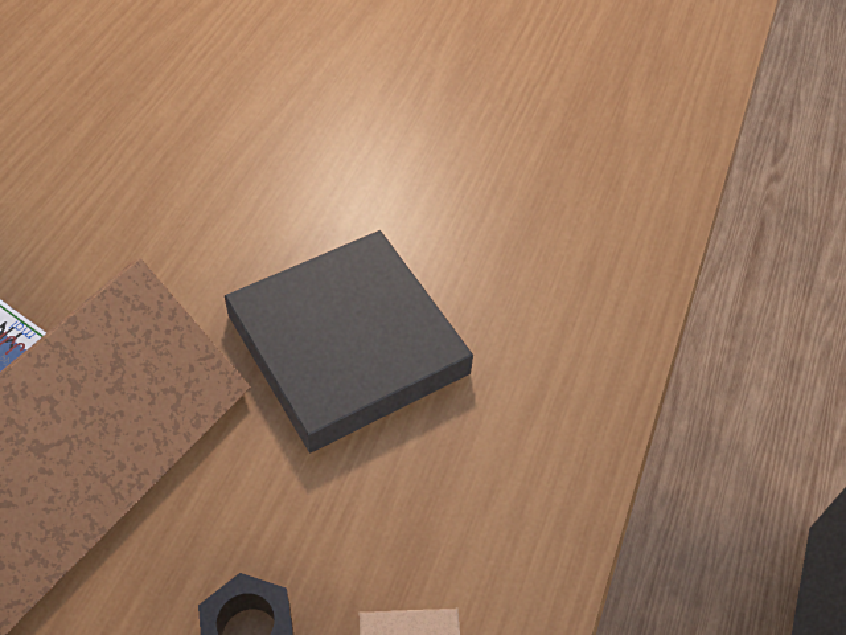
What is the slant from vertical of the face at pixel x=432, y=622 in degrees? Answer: Approx. 90 degrees
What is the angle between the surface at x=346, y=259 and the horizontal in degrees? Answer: Approx. 0 degrees
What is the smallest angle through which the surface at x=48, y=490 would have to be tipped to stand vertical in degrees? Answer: Approx. 48 degrees
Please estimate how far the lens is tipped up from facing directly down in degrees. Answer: Approx. 36 degrees
